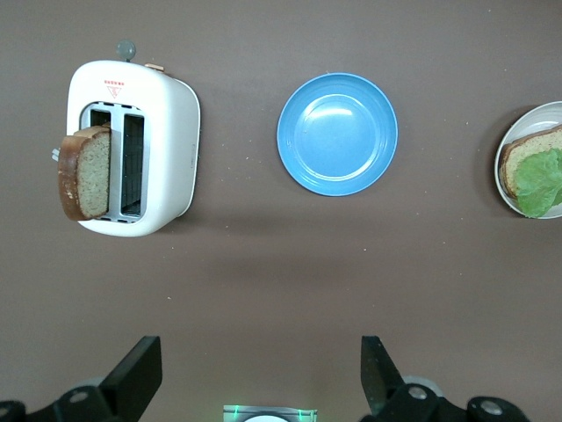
If the gripper were to line up with the bread slice at (x=84, y=149), would it shift left or right? left
How much lateral travel brings the tool tip in line with the toaster at (x=151, y=110) in millimetres? left by 153
